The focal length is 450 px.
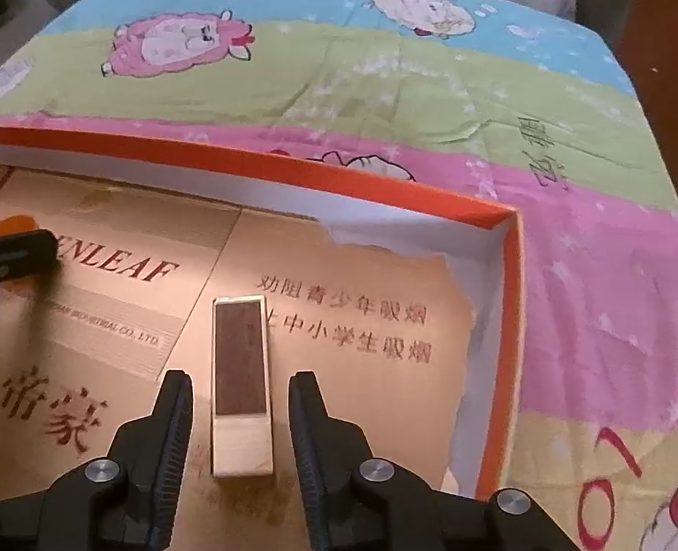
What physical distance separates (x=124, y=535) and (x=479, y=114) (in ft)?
0.859

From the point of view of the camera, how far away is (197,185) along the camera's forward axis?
0.189 metres

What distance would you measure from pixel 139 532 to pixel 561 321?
0.173 metres

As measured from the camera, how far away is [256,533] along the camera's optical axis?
12.3cm

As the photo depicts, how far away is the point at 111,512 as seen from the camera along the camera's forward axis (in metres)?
0.063

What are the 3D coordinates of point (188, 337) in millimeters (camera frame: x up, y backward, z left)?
(-23, -156, 54)

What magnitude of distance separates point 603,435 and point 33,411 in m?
0.220

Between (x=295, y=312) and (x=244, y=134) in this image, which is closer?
(x=295, y=312)

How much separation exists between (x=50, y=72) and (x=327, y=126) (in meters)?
0.227

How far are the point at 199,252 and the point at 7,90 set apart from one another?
0.815 ft

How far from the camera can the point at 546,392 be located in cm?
15.9

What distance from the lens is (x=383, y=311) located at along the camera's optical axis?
0.167m

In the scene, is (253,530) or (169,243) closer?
(253,530)

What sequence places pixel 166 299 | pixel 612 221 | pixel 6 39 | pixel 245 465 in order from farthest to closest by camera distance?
pixel 6 39 → pixel 612 221 → pixel 166 299 → pixel 245 465

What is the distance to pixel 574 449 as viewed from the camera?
147 mm

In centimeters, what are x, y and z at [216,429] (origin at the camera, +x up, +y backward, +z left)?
(-4.4, -12.1, 3.4)

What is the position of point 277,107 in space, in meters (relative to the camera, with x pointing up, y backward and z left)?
(0.094, -0.238, 0.031)

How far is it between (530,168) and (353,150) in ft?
0.322

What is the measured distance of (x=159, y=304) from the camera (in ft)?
0.535

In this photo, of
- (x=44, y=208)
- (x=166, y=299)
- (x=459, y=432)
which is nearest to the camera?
(x=459, y=432)

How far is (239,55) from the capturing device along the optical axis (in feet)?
0.892

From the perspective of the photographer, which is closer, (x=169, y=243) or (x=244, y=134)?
(x=169, y=243)

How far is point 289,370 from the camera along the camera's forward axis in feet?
0.500
